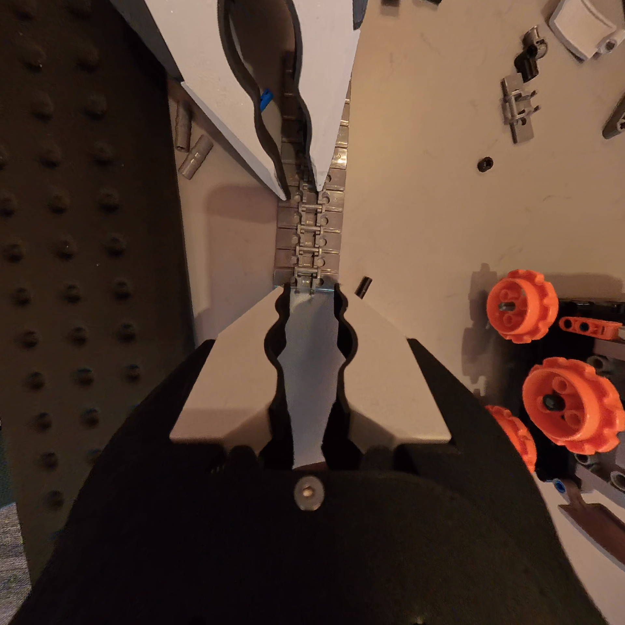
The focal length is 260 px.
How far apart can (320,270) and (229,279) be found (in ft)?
0.178

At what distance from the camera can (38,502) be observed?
0.452ft

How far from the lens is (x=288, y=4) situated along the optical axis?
8.7 cm

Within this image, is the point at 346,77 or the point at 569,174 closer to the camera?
the point at 346,77

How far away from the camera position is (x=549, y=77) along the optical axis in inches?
6.29

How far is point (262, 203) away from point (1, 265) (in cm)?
13.1

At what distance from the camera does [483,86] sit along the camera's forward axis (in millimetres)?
158

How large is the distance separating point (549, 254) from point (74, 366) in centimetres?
28.5

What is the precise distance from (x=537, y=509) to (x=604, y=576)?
0.271 m

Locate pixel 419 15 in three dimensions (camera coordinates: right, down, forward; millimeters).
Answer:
(62, -172, 151)

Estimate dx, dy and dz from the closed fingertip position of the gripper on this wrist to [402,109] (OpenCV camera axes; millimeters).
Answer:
(53, -106, 3)

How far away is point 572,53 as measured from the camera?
159 millimetres

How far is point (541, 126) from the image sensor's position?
162 mm

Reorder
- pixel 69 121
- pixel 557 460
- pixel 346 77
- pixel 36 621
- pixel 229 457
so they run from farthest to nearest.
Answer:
pixel 557 460 → pixel 69 121 → pixel 346 77 → pixel 229 457 → pixel 36 621

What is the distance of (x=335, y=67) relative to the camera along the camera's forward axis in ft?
0.319

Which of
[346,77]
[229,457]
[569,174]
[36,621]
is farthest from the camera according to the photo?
[569,174]

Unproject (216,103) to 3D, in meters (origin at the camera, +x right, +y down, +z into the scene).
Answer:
(-0.038, -0.082, 0.103)

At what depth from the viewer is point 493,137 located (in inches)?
6.33

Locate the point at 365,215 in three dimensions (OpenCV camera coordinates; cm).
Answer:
(3.2, -5.9, 15.9)

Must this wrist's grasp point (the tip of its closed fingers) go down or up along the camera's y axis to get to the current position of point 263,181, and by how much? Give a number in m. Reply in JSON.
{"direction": "up", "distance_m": 0.062}

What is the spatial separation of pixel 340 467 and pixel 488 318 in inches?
5.37

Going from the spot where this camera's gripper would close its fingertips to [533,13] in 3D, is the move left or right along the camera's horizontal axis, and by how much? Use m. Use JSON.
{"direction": "right", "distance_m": 0.131}

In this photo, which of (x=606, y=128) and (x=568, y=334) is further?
(x=606, y=128)

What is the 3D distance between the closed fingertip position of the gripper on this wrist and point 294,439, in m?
0.098

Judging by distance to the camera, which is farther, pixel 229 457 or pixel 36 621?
pixel 229 457

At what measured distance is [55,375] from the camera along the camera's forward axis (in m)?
0.134

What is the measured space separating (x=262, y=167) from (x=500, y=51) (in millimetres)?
164
